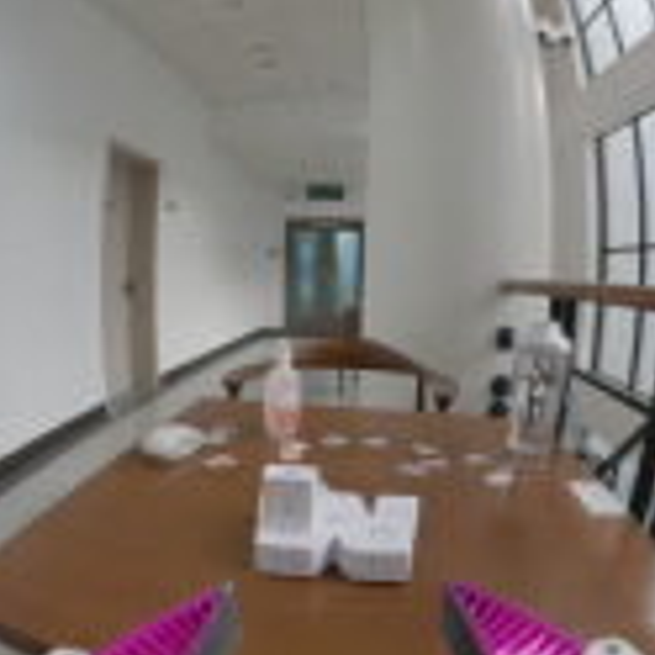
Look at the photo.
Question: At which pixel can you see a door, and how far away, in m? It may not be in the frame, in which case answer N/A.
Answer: (324, 277), 7.74 metres

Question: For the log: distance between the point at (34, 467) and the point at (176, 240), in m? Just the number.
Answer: 2.81

